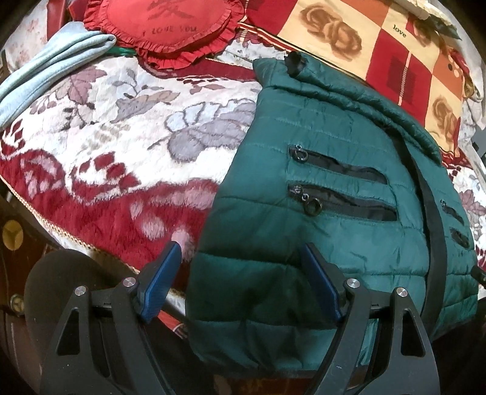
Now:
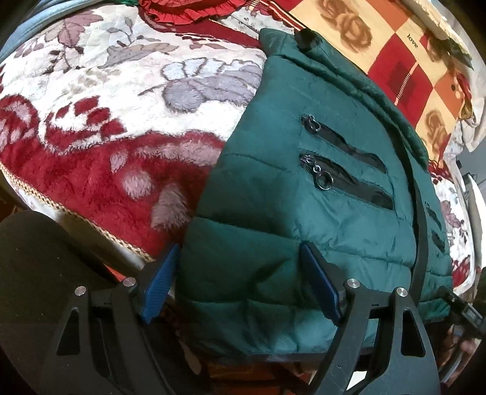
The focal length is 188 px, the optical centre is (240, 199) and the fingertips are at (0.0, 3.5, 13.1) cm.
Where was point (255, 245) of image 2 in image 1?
[249, 273]
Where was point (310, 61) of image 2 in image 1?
[301, 84]
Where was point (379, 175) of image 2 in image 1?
[378, 187]
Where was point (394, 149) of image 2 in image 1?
[397, 154]
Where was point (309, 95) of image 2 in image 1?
[299, 122]
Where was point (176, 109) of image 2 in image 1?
[179, 159]
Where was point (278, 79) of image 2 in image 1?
[268, 113]
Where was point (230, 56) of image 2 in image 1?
[226, 96]
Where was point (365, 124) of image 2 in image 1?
[362, 137]
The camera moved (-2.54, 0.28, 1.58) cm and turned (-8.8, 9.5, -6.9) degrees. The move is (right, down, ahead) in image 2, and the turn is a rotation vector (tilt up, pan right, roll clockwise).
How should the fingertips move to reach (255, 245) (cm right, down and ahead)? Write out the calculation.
In image 1: (249, 273)
Lens distortion: small
Without the rotation = (249, 273) rotated by (8.8, -9.5, 6.9) degrees = (211, 241)
Parallax in x = 211 - 255 = -44 px
Pixels from centre = 211 - 240 = -29 px
Depth = (focal length * move right - pixels from centre * move ahead) / parallax = (188 * (-2.54) - (-29) * 1.58) / (-44) = (-477.52 - (-45.82)) / (-44) = -431.7 / (-44) = 9.8 cm
Right of the camera = (x - centre x) * depth / focal length = (255 - 240) * 9.8 / 188 = 0.8 cm
Down from the camera = (y - centre y) * depth / focal length = (245 - 199) * 9.8 / 188 = 2.4 cm
From the fingertips = (right, down, depth) - fingertips = (0.8, 2.4, 9.8) - (0.0, 3.5, 13.1) = (0.8, -1.1, -3.3) cm
Between the fingers? no
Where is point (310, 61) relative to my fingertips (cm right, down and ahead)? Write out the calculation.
In image 1: (301, 84)
Lens distortion: too large to triangulate
Depth by eye ~ 20.4 cm
Right of the camera ~ 10.2 cm
Down from the camera ~ -20.0 cm
From the fingertips = (right, down, depth) - fingertips = (10.2, -20.0, 20.4) - (0.0, 3.5, 13.1) = (10.2, -23.5, 7.3) cm
Between the fingers? no
